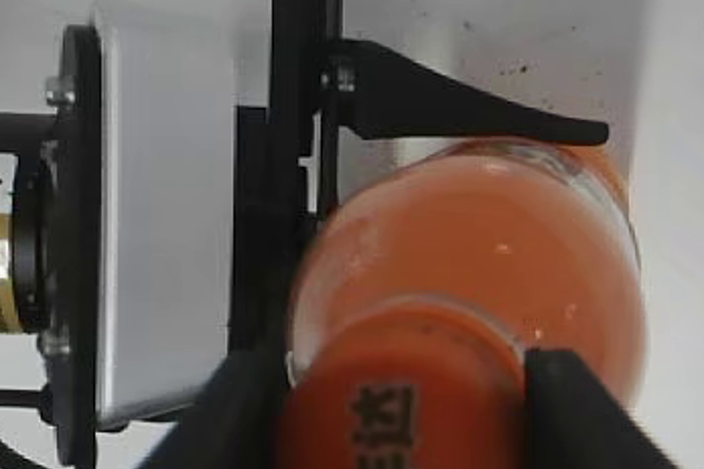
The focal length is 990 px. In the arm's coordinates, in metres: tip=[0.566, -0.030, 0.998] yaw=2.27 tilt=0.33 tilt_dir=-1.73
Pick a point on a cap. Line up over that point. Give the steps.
Cap: at (394, 467)
Spot straight below the gripper: (404, 427)
Offset right in the picture: about 0.002 m
Offset up in the picture: about 0.002 m
Picture right, in the arm's axes = (cos(yaw), sin(yaw)) = (cos(2.27), sin(2.27)) = (-0.644, 0.765)
Picture up, in the arm's axes = (-sin(yaw), cos(yaw)) = (-0.765, -0.644)
Move = offset right * picture right + offset up * picture up = 0.002 * (-0.644, 0.765) + 0.002 * (-0.765, -0.644) = (-0.003, 0.000) m
Goal = tip + move = (0.566, -0.030) + (-0.003, 0.000) = (0.563, -0.030) m
Distance to move = sqrt((-0.003)^2 + 0.000^2) = 0.003 m
Lined up before moving (within 0.02 m)? 0.003 < 0.02, so yes
